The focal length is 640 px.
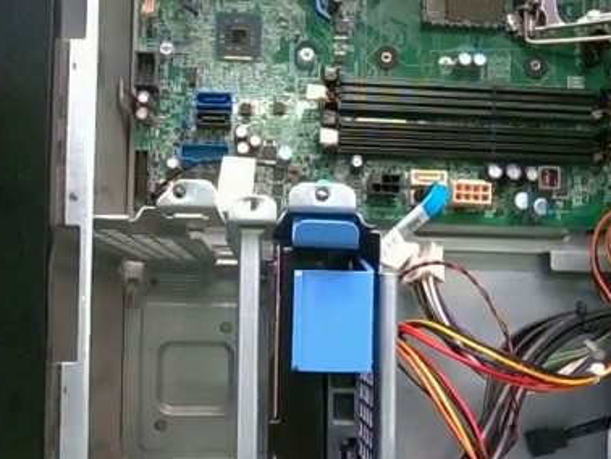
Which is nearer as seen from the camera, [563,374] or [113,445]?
[563,374]

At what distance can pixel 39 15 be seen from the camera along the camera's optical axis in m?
0.15

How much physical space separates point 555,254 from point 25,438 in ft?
0.88

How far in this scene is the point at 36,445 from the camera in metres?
0.14

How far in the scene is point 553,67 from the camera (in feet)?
1.09

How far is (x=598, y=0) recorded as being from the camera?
33.6 cm

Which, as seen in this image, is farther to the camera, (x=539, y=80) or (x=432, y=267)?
(x=539, y=80)

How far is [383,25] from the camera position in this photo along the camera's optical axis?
1.080 ft

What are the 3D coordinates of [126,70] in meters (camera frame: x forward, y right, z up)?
(0.297, -0.081, 0.071)

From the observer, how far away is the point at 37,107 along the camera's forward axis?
0.15 m

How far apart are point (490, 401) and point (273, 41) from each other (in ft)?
0.65

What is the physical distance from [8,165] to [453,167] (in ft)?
0.73

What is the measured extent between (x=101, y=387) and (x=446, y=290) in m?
0.17

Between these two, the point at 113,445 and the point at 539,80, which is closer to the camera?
the point at 113,445

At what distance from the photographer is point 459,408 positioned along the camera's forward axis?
25.5cm

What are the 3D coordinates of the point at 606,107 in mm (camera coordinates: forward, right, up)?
(318, 149, 60)

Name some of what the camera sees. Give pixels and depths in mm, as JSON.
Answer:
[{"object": "grey sheet-metal drive cage", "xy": [202, 378], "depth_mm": 314}, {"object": "disk", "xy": [332, 378], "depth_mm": 167}]

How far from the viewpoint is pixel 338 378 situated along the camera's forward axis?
167 millimetres
